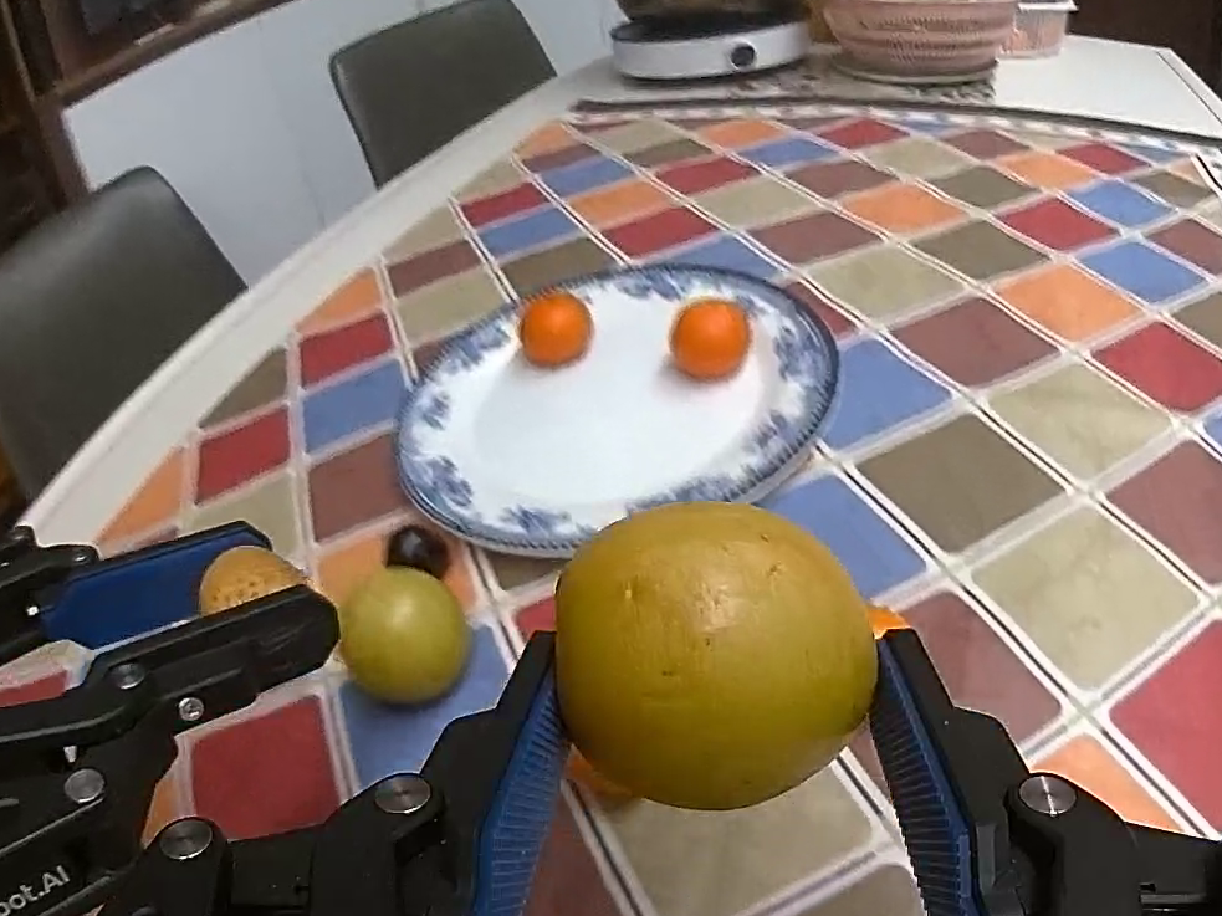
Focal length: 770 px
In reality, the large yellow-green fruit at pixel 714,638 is 4.5 cm wide.
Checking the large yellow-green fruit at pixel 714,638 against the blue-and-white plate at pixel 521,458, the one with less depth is the large yellow-green fruit.
